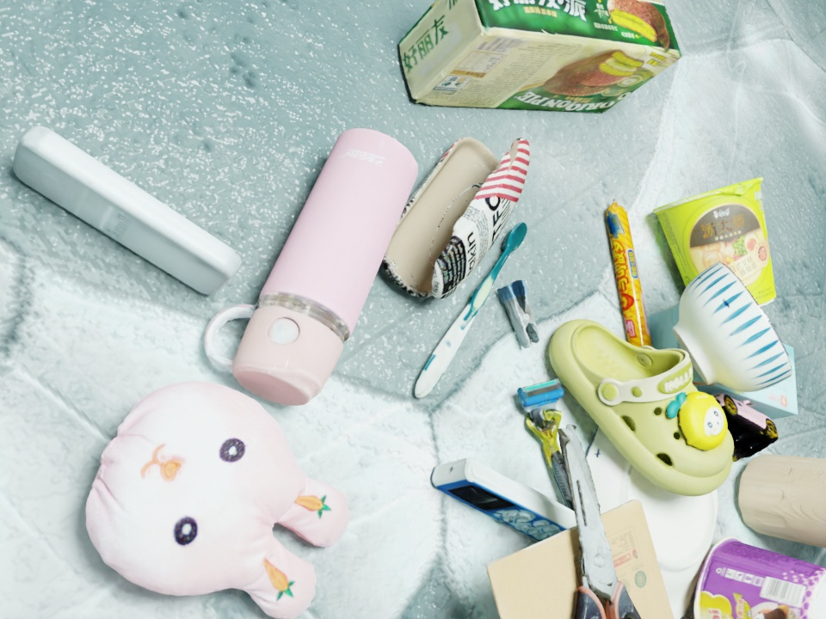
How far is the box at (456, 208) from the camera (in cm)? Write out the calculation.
Edges: (520, 138), (406, 291)
True size parallel to the image plane ≈ 15.4 cm
Size in pixels = √((520 - 406)² + (291 - 138)²) = 191 px
Focal length ≈ 790 px
Depth = focal length · true size / size in pixels = 790 · 15.4 / 191 = 63.7 cm
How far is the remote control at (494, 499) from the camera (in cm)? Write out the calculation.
Edges: (436, 465), (566, 530)
True size parallel to the image plane ≈ 10.9 cm
Size in pixels = √((566 - 436)² + (530 - 465)²) = 145 px
Depth = focal length · true size / size in pixels = 790 · 10.9 / 145 = 59.4 cm
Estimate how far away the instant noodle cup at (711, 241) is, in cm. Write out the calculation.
Edges: (727, 185), (760, 305)
True size parallel to the image plane ≈ 12.5 cm
Size in pixels = √((760 - 727)² + (305 - 185)²) = 124 px
Depth = focal length · true size / size in pixels = 790 · 12.5 / 124 = 79.6 cm
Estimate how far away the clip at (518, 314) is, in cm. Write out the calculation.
Edges: (509, 284), (528, 347)
True size parallel to the image plane ≈ 5.5 cm
Size in pixels = √((528 - 509)² + (347 - 284)²) = 66 px
Depth = focal length · true size / size in pixels = 790 · 5.5 / 66 = 65.8 cm
